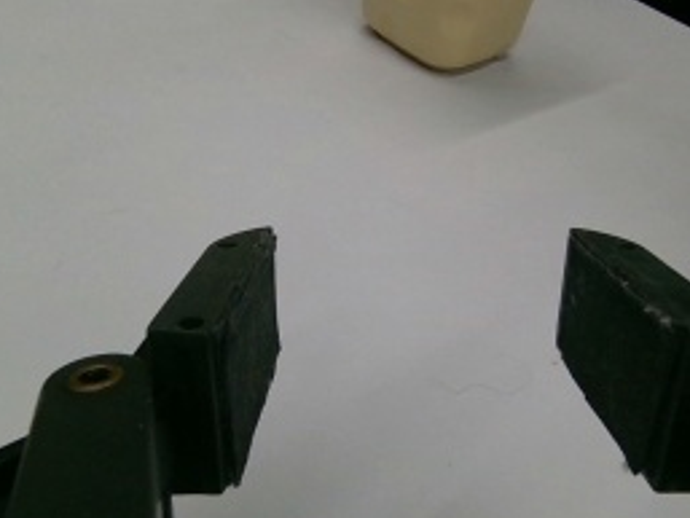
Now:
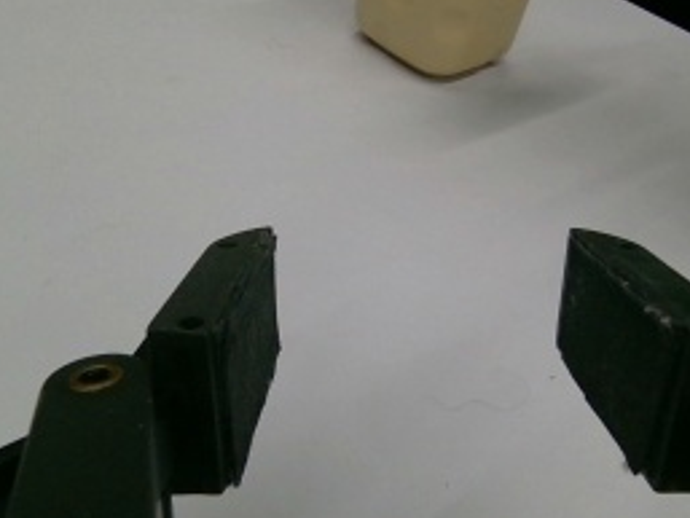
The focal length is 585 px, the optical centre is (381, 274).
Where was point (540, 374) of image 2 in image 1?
[543, 362]
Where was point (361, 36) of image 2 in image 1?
[368, 30]
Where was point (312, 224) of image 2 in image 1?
[319, 214]
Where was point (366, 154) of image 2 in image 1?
[372, 146]
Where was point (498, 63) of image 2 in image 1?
[504, 57]
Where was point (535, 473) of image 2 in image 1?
[536, 458]
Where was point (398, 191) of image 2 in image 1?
[404, 183]
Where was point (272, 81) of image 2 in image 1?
[280, 74]
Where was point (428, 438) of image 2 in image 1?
[432, 423]
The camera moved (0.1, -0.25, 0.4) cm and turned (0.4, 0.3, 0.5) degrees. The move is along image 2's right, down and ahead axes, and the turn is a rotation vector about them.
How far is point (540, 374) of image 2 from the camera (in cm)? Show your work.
Same point in image 1: (543, 362)
Lens distortion: small
Corrected for the turn = (543, 362) rotated by (-0.4, -0.3, -0.5) degrees = (541, 365)
Disparity in y = 365 − 374 = -9 px, too small to triangulate
Estimated depth ≈ 20.5 cm
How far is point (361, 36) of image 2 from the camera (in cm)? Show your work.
Same point in image 1: (368, 30)
Lens distortion: small
Corrected for the turn = (368, 30) rotated by (-0.4, -0.3, -0.5) degrees = (363, 35)
Disparity in x = 363 − 361 = 2 px, too small to triangulate
Estimated depth ≈ 36.7 cm
